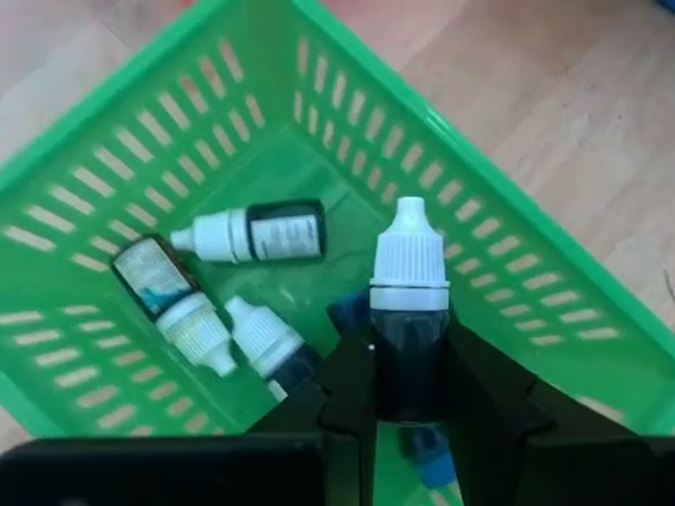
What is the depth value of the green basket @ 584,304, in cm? ~11.6 centimeters.
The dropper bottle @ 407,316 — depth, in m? ~0.094 meters.
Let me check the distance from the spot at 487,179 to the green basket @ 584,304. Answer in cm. ~4.3 centimeters.
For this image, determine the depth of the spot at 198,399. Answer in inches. ~5.8 inches.
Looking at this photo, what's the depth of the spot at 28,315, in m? ~0.121 meters.
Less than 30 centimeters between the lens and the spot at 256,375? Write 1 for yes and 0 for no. 1
